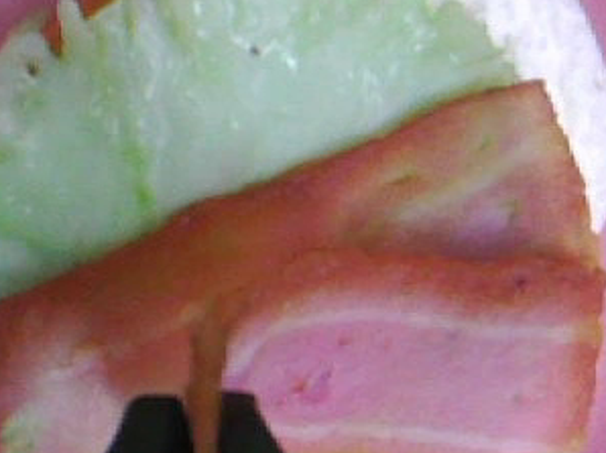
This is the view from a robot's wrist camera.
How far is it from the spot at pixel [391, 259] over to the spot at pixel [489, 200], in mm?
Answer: 20 mm
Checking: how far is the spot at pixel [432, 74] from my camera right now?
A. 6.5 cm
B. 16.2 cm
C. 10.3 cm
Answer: B.
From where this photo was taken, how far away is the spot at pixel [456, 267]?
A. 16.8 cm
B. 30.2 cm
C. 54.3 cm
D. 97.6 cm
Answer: A.
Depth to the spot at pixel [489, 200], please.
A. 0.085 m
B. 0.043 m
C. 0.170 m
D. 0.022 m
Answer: C.
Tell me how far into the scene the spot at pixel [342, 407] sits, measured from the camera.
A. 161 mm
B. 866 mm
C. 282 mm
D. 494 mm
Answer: A.
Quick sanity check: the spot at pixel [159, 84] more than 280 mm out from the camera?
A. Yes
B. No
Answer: B.
